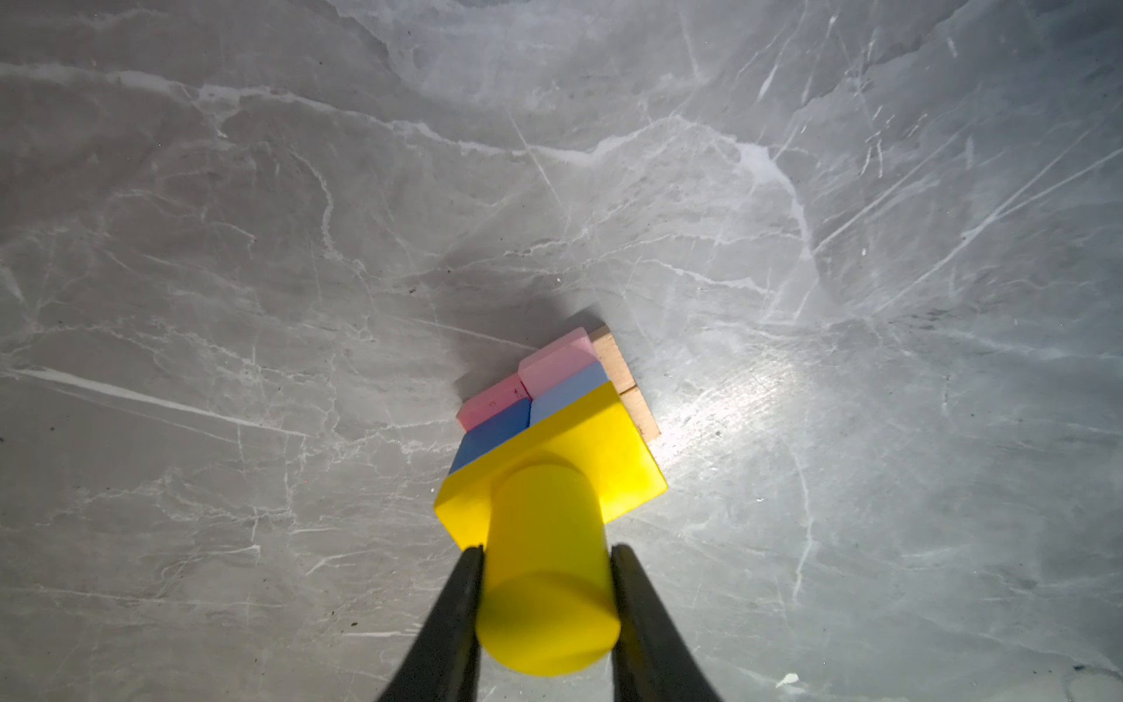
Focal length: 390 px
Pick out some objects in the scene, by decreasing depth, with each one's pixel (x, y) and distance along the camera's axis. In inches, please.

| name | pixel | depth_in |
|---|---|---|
| wooden block | [636, 406] | 6.6 |
| wooden block | [605, 347] | 6.3 |
| pink block | [489, 403] | 6.0 |
| pink block | [555, 362] | 5.8 |
| blue block | [503, 426] | 5.4 |
| blue block | [586, 380] | 5.3 |
| yellow rectangular block | [595, 435] | 4.1 |

